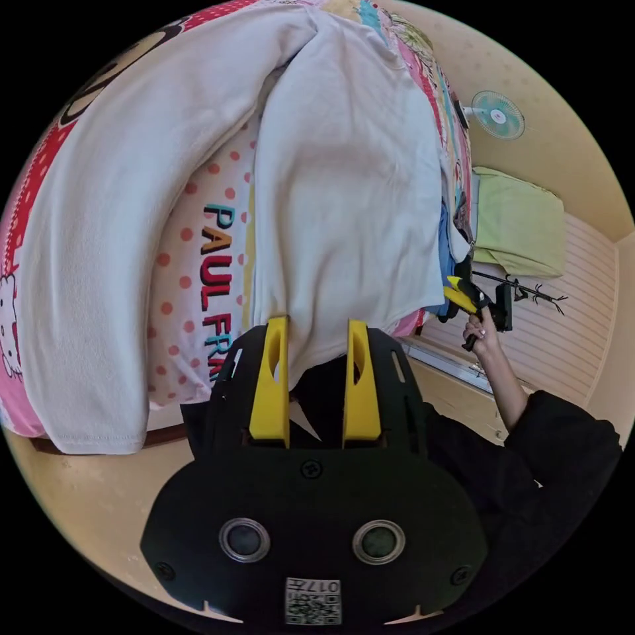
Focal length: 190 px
the bed at (218, 264) depth = 4.1 inches
point (165, 393) or point (460, 206) farther away = Point (460, 206)
